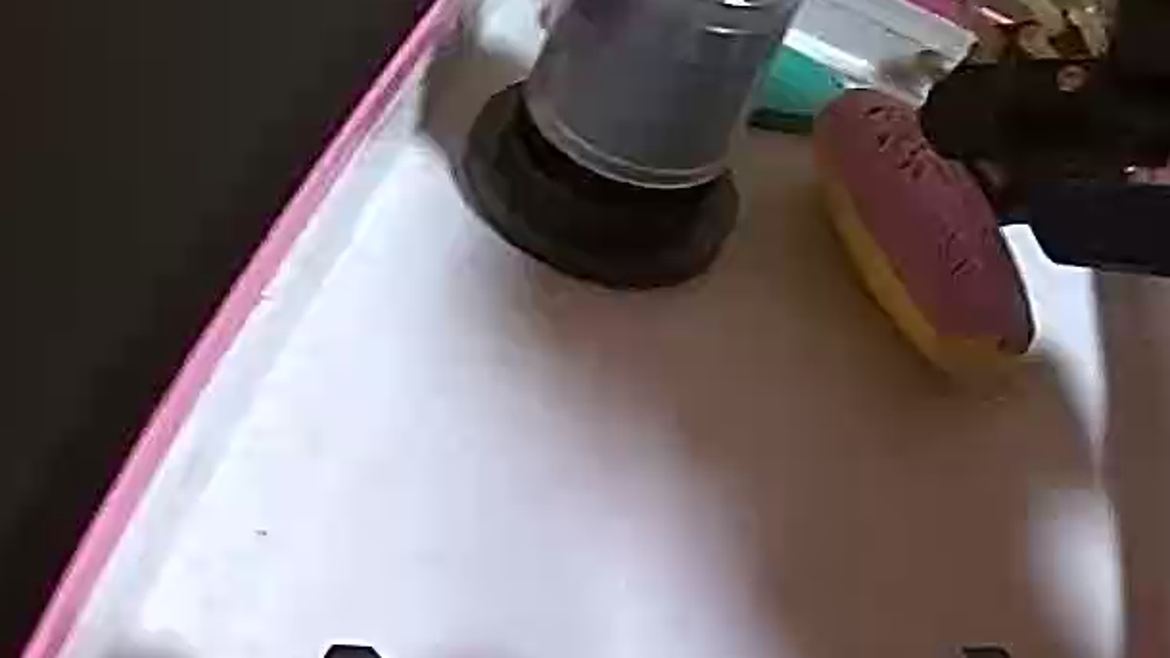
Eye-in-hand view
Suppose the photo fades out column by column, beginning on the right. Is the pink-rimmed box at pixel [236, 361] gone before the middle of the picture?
No

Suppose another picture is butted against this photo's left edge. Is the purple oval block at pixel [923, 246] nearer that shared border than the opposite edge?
No

